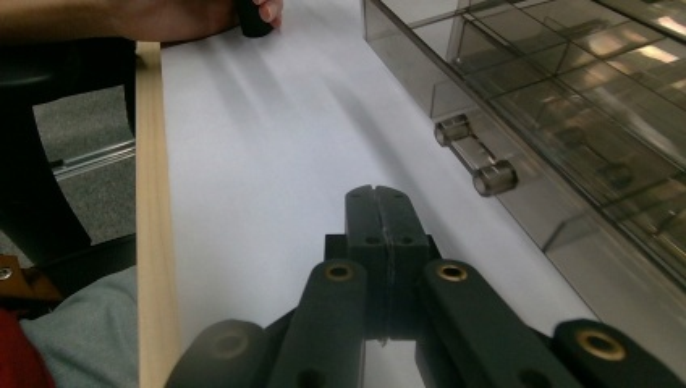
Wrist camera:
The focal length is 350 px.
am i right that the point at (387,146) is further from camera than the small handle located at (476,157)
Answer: yes
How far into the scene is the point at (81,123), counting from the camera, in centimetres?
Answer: Roughly 130.0 centimetres from the viewpoint.
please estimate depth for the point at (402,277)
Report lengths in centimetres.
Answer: That's 7.8 centimetres.
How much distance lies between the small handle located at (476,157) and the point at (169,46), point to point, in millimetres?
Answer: The distance is about 264 millimetres.
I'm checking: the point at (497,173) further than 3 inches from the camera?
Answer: yes
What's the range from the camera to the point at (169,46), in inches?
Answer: 11.0 inches from the camera.
